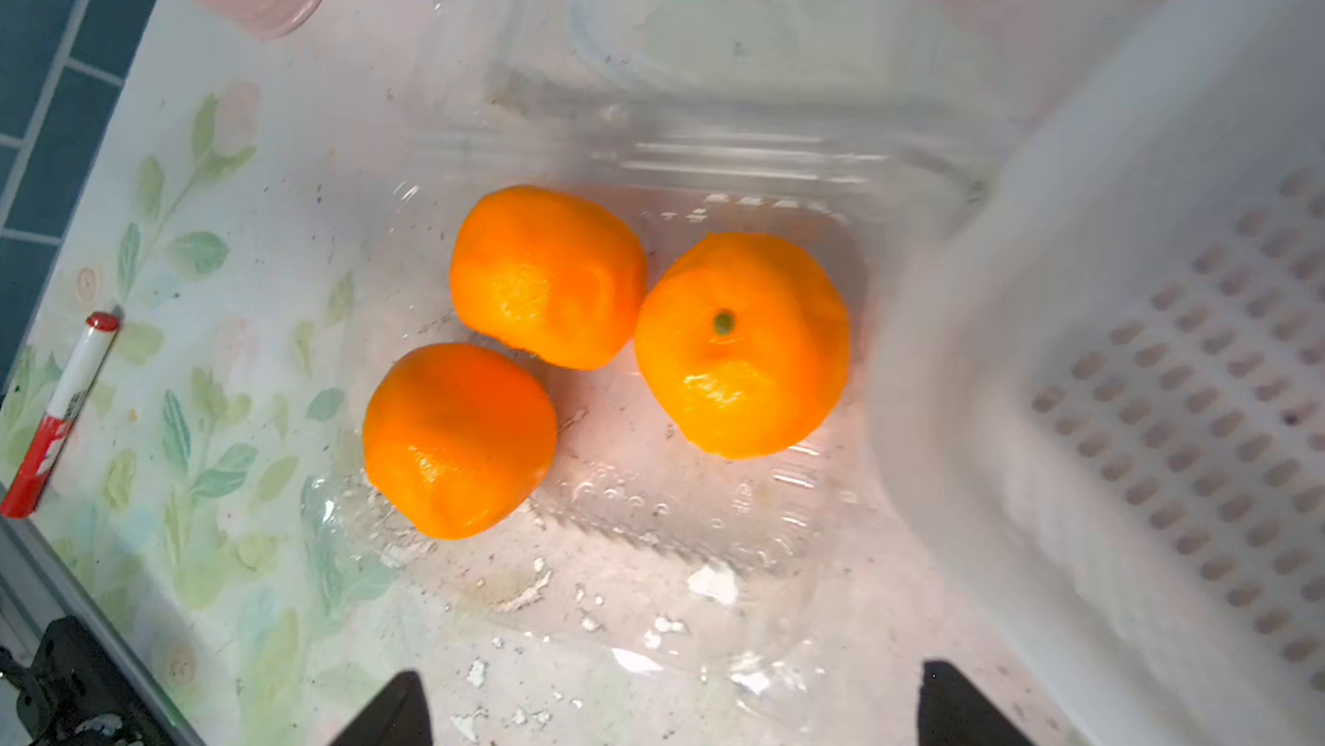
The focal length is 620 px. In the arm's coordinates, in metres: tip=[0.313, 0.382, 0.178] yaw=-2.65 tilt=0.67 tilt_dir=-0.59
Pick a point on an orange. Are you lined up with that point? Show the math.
Orange: at (744, 326)
Where the gripper would land if it went straight down: (802, 518)
Gap right in the image ≈ -0.009 m
Gap up in the image ≈ 0.065 m
Image right, in the arm's axes = (cos(yaw), sin(yaw)) = (cos(-2.65), sin(-2.65)) = (-0.882, -0.472)
Image up, in the arm's axes = (-sin(yaw), cos(yaw)) = (0.472, -0.882)
Move = gap right × image right + gap up × image up = -0.009 × (-0.882, -0.472) + 0.065 × (0.472, -0.882) = (0.039, -0.053) m
New position = tip + move = (0.313, 0.382) + (0.039, -0.053) = (0.352, 0.329) m
Length of the move = √(0.039² + (-0.053)²) = 0.066 m
Lined up (within 0.02 m)? 0.066 ≥ 0.02, so no
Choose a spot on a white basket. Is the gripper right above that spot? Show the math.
White basket: at (1202, 386)
Where the gripper would land if it went straight down: (802, 518)
Gap right in the image ≈ 0.132 m
Gap up in the image ≈ 0.048 m
Image right, in the arm's axes = (cos(yaw), sin(yaw)) = (cos(-2.65), sin(-2.65)) = (-0.882, -0.472)
Image up, in the arm's axes = (-sin(yaw), cos(yaw)) = (0.472, -0.882)
Move = gap right × image right + gap up × image up = 0.132 × (-0.882, -0.472) + 0.048 × (0.472, -0.882) = (-0.094, -0.105) m
New position = tip + move = (0.313, 0.382) + (-0.094, -0.105) = (0.219, 0.277) m
Length of the move = √((-0.094)² + (-0.105)²) = 0.141 m
Lined up (within 0.02 m)? 0.141 ≥ 0.02, so no
